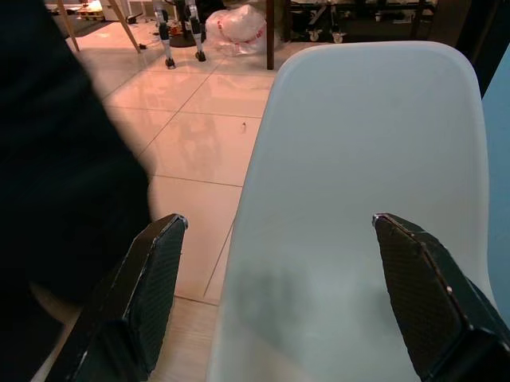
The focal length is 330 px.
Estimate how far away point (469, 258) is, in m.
0.412
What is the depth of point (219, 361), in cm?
42.9
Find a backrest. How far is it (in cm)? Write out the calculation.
Position in the image: (375, 151)
Edges: (237, 211), (488, 211)
Span in pixels = 488 - 237 = 251 px
Actual span ≈ 31.3 cm
Distance from the camera = focal length * actual span / span in pixels = 330 * 31.3 / 251 = 41.2 cm
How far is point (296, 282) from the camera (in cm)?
48.7
